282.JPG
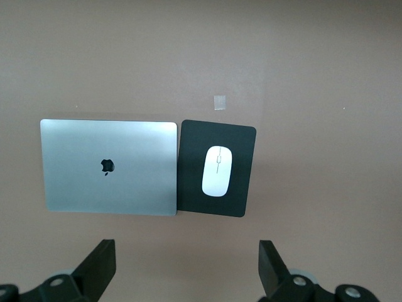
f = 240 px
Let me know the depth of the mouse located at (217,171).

0.542m

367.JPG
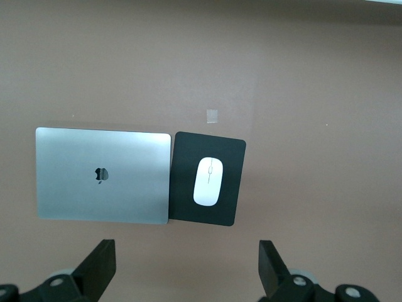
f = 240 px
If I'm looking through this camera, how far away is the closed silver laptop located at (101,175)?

0.552m

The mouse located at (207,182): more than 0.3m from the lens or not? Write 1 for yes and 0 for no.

1

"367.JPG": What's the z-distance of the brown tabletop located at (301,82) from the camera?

0.547m

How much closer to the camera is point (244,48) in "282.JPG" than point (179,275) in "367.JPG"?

0.087m

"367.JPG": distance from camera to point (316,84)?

0.548m

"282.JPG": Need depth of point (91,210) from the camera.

0.562m

